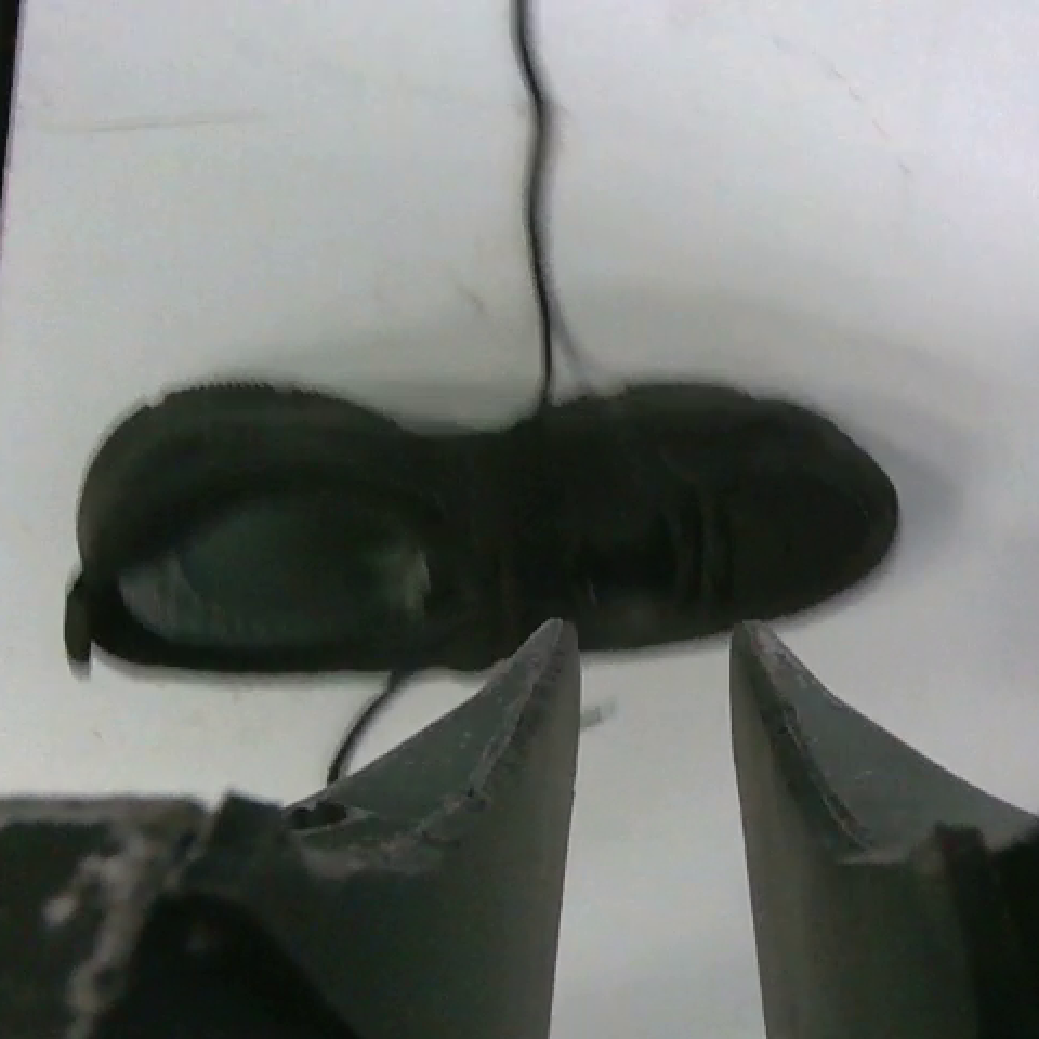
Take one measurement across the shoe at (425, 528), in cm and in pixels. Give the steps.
True size ≈ 26.2 cm
Opposite edges: (78, 530), (896, 526)
Apparent size = √((896 − 78)² + (530 − 526)²) = 818 px
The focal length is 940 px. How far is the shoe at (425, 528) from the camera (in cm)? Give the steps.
Depth = focal length × true size ÷ apparent size = 940 × 26.2 ÷ 818 = 30.1 cm
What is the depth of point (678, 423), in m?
0.322
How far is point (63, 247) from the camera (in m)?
0.304
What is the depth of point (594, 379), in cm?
35.9
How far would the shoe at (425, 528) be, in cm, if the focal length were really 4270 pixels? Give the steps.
Depth = focal length × true size ÷ apparent size = 4270 × 26.2 ÷ 818 = 136.8 cm
